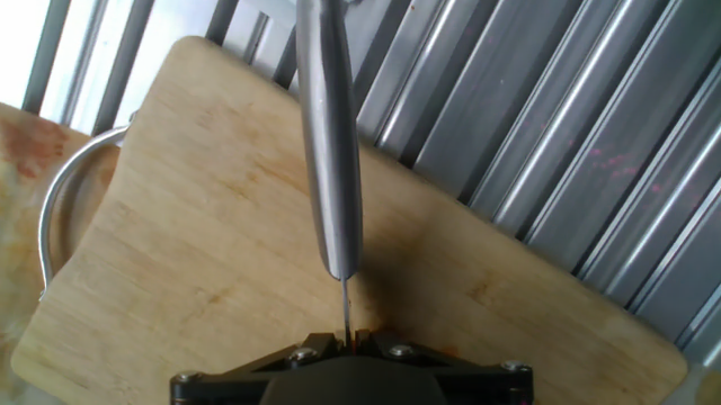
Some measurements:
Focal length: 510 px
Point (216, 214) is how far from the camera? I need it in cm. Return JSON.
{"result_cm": 27.6}
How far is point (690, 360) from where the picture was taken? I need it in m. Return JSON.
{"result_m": 0.308}
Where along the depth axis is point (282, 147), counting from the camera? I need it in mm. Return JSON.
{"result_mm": 264}
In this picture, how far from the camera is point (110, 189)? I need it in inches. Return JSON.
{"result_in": 10.8}
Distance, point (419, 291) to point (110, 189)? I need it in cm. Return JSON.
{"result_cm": 17.7}
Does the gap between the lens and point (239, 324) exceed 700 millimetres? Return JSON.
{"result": false}
